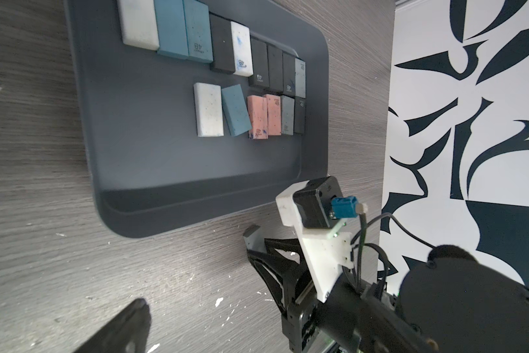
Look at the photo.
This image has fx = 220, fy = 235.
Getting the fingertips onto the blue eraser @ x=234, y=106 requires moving 0.016 metres left, 0.057 metres up and 0.175 metres forward.
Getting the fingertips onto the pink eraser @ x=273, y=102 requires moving 0.029 metres right, 0.055 metres up and 0.219 metres forward.
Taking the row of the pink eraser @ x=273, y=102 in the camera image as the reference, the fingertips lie below it.
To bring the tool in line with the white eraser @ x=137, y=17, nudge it left.
